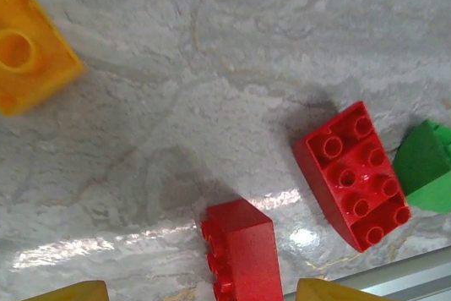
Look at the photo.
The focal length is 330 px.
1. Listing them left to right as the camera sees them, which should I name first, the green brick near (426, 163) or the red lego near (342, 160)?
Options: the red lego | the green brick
the red lego
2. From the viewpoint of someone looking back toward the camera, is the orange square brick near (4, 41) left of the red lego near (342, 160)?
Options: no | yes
no
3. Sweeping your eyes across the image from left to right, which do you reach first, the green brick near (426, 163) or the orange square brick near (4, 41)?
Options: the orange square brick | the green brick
the orange square brick
